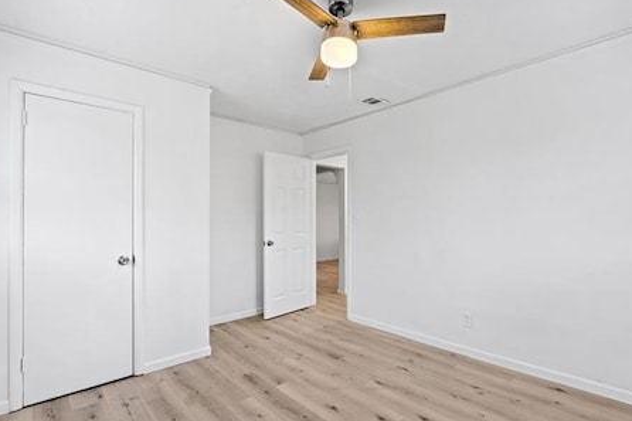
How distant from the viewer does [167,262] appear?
3082 millimetres

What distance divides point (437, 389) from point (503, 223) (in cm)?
144

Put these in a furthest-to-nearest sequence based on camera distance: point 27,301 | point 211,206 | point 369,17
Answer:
1. point 211,206
2. point 27,301
3. point 369,17

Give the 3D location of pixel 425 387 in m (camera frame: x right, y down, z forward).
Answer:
(0.83, 1.33, 2.50)

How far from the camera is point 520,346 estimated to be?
2.67m

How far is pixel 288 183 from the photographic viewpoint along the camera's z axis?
461cm

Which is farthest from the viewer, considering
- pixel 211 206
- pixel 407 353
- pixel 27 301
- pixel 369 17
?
pixel 211 206

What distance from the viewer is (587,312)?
232cm

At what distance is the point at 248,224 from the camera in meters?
4.50

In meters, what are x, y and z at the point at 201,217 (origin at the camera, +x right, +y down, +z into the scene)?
(-1.02, 0.07, 3.28)

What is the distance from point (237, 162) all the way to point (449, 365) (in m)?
3.24

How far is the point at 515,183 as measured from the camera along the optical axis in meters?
2.74

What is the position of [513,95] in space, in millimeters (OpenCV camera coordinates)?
(1654, -951, 2752)

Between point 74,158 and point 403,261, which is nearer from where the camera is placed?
point 74,158

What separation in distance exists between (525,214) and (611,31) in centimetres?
136

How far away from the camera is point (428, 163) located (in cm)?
340

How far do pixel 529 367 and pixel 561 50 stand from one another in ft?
8.01

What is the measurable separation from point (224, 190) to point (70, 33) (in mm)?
2139

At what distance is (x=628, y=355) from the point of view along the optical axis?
2.13m

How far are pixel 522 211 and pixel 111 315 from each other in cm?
335

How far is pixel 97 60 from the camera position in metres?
2.79

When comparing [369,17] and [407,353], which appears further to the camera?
[407,353]
